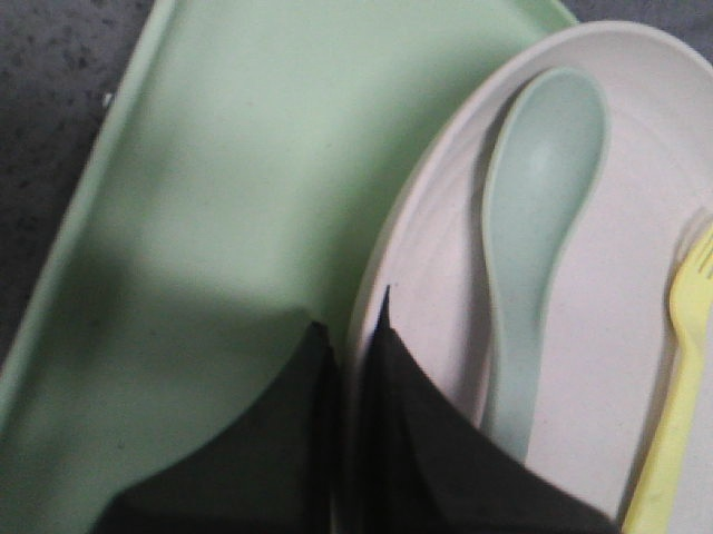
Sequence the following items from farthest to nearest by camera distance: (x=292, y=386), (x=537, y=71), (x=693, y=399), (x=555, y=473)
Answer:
(x=693, y=399)
(x=555, y=473)
(x=537, y=71)
(x=292, y=386)

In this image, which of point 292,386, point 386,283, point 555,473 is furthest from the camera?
point 555,473

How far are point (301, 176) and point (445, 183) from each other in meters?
0.045

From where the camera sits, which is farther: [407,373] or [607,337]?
[607,337]

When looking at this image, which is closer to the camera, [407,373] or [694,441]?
[407,373]

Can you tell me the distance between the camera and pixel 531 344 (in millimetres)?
177

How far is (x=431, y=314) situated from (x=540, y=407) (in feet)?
0.193

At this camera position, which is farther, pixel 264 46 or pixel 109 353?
pixel 264 46

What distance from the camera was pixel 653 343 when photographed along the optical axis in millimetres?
216

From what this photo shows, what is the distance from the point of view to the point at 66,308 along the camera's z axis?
100mm

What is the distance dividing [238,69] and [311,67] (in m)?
0.021

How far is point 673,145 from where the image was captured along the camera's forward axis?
209mm

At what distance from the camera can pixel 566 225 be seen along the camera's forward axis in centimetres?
18.1

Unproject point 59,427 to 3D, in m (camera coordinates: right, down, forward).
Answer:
(-0.054, 0.034, 0.100)

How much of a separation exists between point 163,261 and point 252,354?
0.095ft

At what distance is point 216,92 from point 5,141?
43mm

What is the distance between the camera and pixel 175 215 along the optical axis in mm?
116

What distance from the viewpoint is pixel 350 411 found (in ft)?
0.372

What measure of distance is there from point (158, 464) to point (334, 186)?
0.246ft

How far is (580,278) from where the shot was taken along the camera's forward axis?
0.642 feet

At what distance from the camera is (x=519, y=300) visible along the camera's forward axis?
0.569ft

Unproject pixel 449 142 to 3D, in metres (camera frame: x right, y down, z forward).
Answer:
(0.023, -0.024, 0.134)

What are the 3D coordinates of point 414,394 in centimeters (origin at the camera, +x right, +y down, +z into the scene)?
(1.0, 2.5, 9.1)
